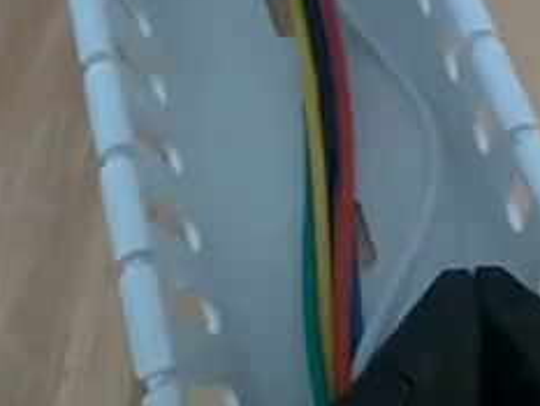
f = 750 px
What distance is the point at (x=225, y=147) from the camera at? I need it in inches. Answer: The point at (x=225, y=147) appears at a camera distance of 6.0 inches.
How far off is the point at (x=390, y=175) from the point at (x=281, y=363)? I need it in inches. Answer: The segment joining the point at (x=281, y=363) and the point at (x=390, y=175) has a length of 1.6 inches.
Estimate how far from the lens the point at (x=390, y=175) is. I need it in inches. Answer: Measured from the camera, the point at (x=390, y=175) is 5.8 inches away.
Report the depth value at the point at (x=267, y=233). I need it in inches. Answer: From the look of it, the point at (x=267, y=233) is 5.8 inches from the camera.
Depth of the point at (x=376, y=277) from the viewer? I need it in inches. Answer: The point at (x=376, y=277) is at a depth of 5.6 inches.
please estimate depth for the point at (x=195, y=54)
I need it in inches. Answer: The scene depth at the point at (x=195, y=54) is 6.3 inches.
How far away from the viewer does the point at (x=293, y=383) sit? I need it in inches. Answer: The distance from the camera to the point at (x=293, y=383) comes out to 5.4 inches.
